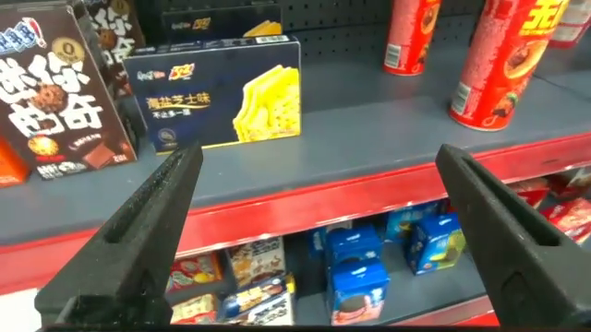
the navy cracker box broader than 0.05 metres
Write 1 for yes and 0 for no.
1
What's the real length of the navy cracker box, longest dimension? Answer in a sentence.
I'd put the navy cracker box at 0.159 metres.
